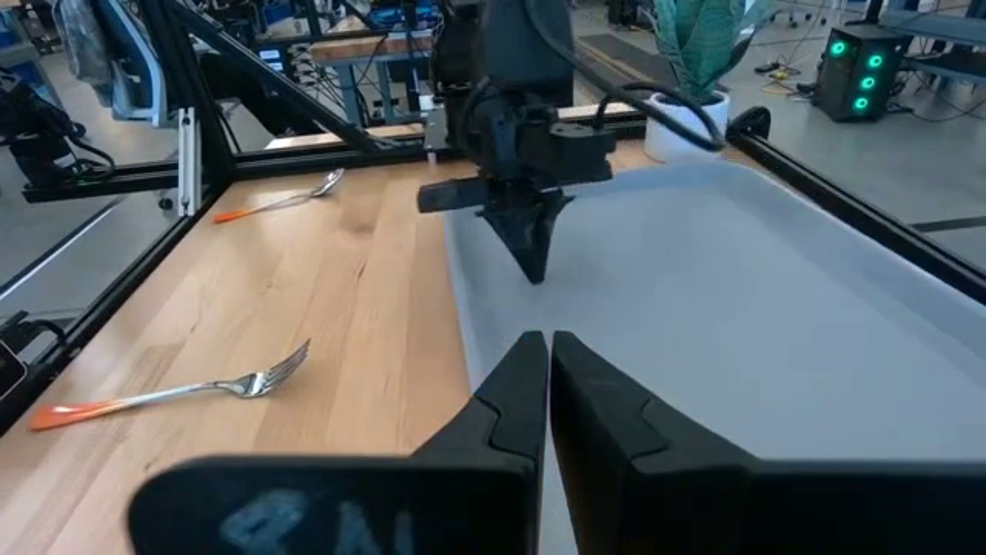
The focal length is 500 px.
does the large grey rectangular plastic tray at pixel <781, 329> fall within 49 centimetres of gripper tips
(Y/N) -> Y.
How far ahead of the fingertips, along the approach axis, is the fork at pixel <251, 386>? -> 22 centimetres.
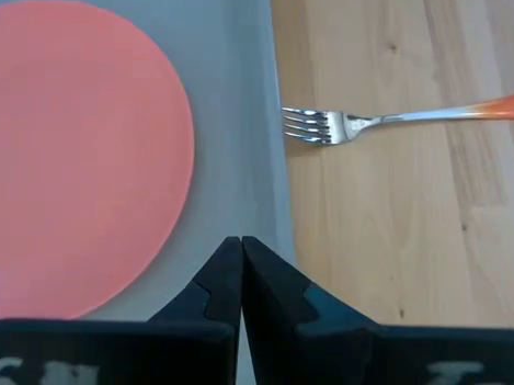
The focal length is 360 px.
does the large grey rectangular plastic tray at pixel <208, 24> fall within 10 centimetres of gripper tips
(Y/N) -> N.
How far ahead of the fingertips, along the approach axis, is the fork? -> 17 centimetres.
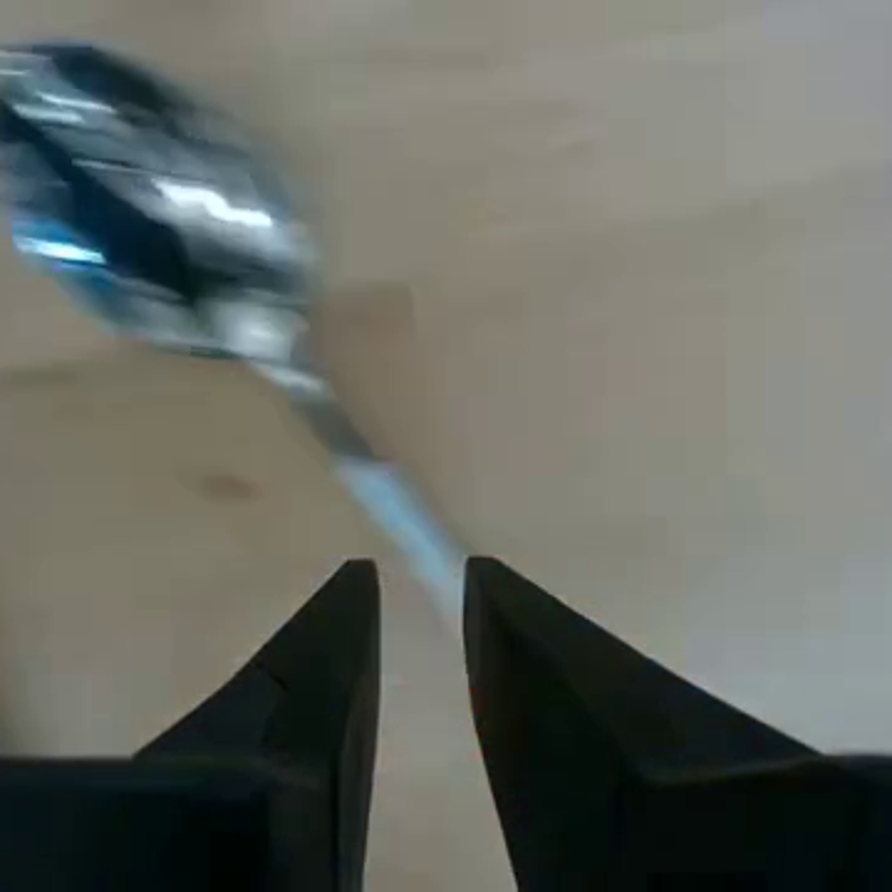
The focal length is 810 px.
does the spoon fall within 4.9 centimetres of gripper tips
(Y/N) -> N.
